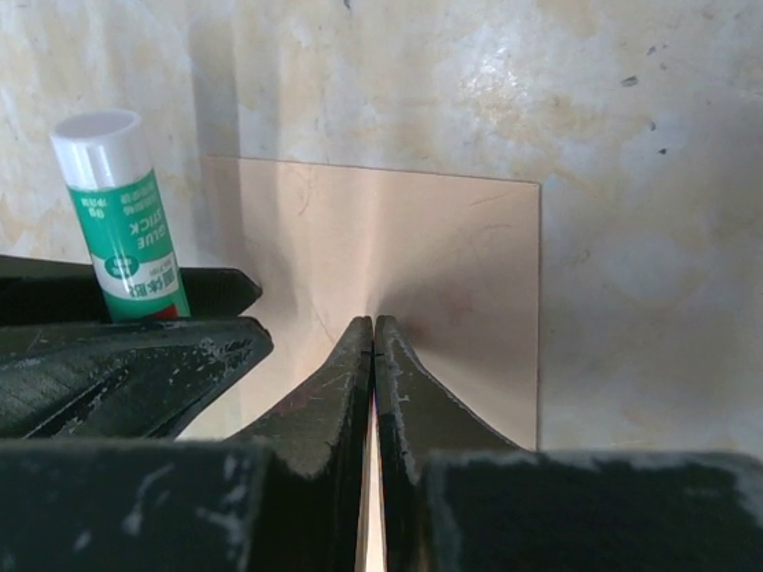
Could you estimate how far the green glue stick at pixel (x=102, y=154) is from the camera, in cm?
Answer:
12.6
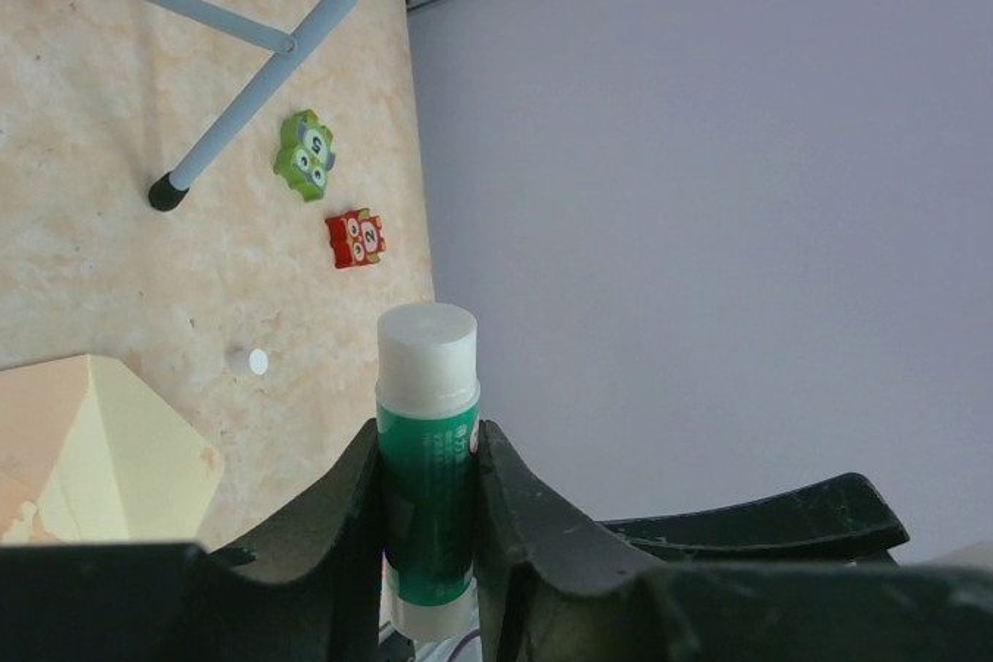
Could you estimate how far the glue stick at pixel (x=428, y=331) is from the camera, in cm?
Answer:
11.0
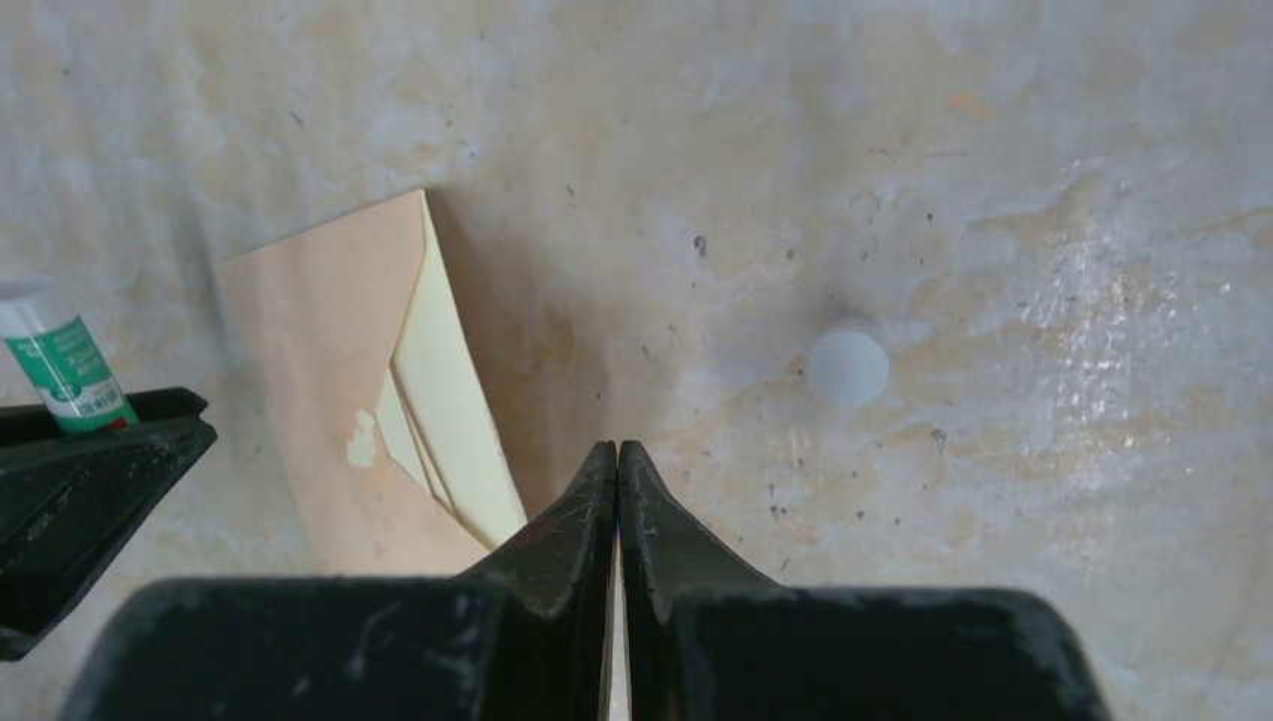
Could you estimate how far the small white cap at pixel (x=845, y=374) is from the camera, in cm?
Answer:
16.1
